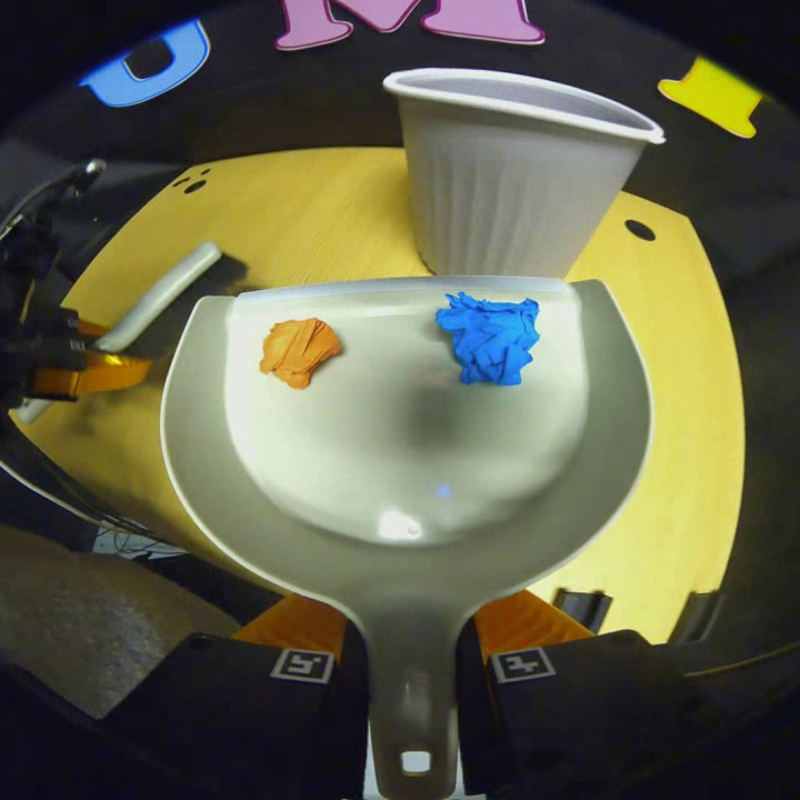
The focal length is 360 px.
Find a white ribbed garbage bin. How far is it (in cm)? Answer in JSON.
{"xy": [513, 183], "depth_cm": 16.7}
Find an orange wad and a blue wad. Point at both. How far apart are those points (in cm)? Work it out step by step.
Orange wad: pixel (298, 349), depth: about 16.4 cm
Blue wad: pixel (490, 337), depth: about 16.1 cm
Gap in the image plane: about 9.2 cm
Depth gap = 16.4 - 16.1 = 0.3 cm
Distance = sqrt(gap in the image plane^2 + depth gap^2) = sqrt(9.2^2 + 0.3^2) = 9.2 cm
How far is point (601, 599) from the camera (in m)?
0.22
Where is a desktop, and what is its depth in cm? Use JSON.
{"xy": [686, 445], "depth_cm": 27.5}
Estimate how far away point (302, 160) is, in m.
0.49
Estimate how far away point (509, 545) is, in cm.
12.7
